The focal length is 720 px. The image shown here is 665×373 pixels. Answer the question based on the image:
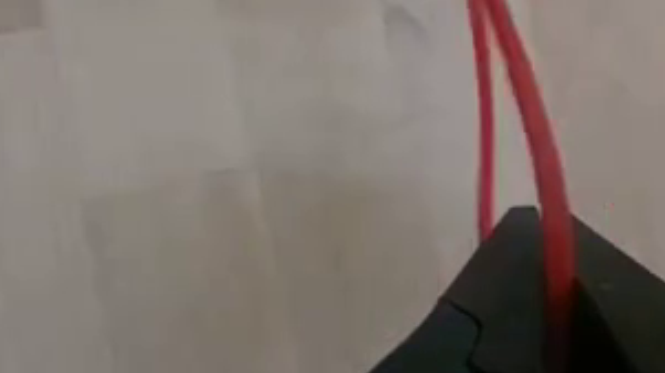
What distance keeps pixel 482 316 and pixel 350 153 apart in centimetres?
15.2

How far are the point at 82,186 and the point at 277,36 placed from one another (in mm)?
68

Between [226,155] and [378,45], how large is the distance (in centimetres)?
5.6

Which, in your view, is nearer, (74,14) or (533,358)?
(533,358)

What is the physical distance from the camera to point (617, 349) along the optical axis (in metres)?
0.064

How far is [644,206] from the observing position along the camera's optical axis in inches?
8.73

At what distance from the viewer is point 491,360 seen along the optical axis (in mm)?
61

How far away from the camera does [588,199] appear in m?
0.221

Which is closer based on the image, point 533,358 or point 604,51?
point 533,358

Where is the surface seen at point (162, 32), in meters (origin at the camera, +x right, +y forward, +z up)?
(-0.048, 0.218, 0.046)

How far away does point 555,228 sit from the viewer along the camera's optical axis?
9.1 cm

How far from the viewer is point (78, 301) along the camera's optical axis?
0.716 ft

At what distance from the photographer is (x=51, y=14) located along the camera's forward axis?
0.218 metres

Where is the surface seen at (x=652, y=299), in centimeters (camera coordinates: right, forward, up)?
(3.3, 7.0, -1.2)

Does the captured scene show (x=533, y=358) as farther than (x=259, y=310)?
No

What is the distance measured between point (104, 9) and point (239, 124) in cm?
5.0

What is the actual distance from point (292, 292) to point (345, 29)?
8.0cm

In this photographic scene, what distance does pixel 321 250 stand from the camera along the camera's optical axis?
0.720ft

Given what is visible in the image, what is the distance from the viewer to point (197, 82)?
0.218 m

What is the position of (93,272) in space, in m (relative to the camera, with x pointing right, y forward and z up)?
(-0.064, 0.218, -0.023)
